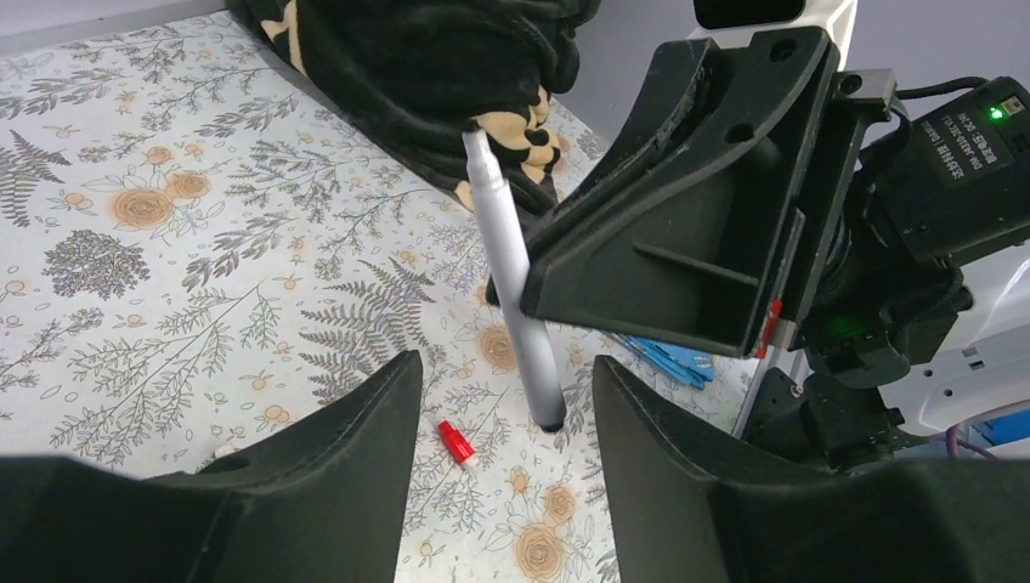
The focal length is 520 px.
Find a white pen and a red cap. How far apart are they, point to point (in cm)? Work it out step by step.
White pen: pixel (491, 191), depth ≈ 11.1 cm
Red cap: pixel (459, 448), depth ≈ 40.1 cm
Difference across the image ≈ 14.4 cm
Depth difference = 40.1 - 11.1 = 29.0 cm
Distance = √(difference across the image² + depth difference²) = √(14.4² + 29.0²) = 32.4 cm
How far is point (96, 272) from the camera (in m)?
0.37
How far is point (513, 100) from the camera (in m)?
0.55
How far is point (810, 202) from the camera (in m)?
0.17
